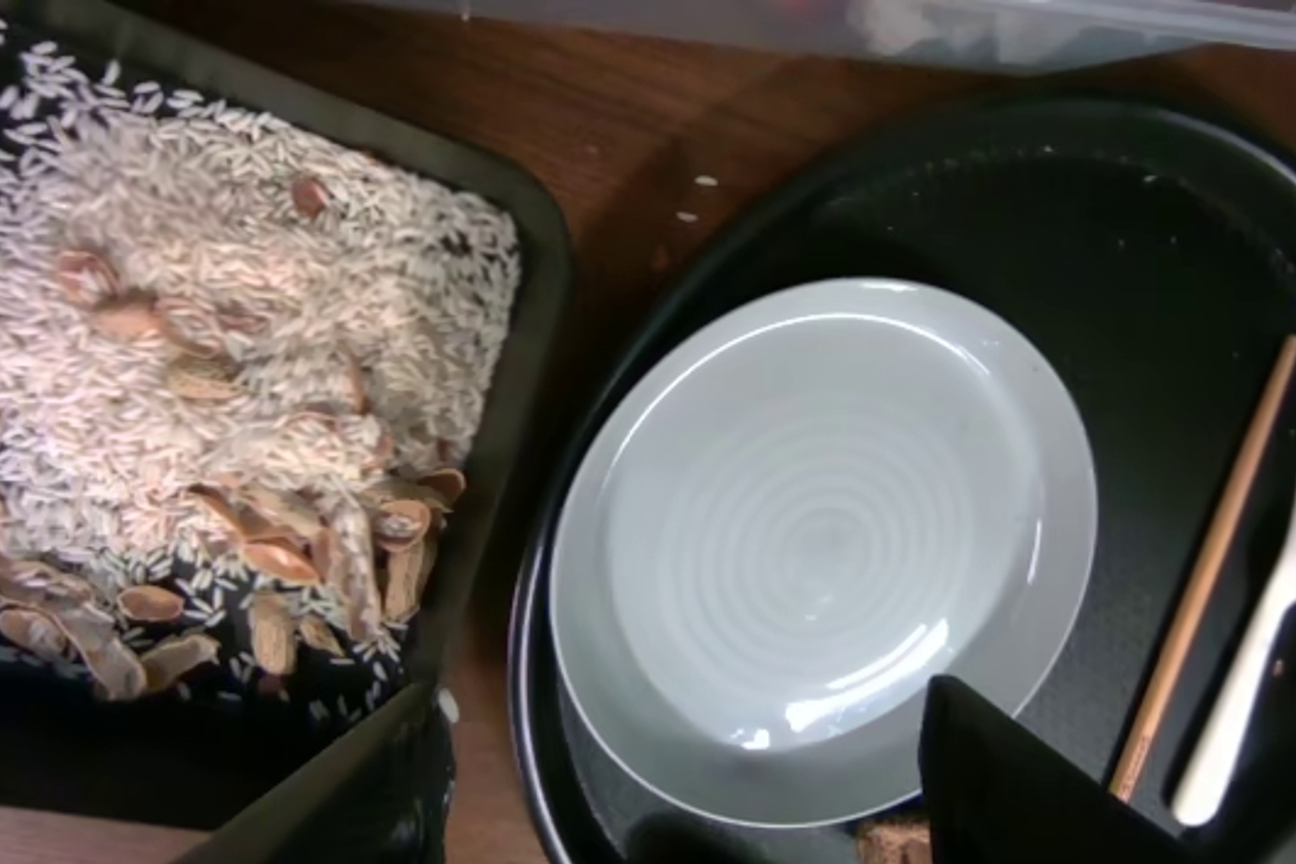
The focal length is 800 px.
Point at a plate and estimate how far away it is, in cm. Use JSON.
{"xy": [828, 528], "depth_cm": 27.1}
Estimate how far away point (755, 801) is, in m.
0.290
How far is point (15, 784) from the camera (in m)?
0.195
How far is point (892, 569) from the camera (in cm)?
28.1
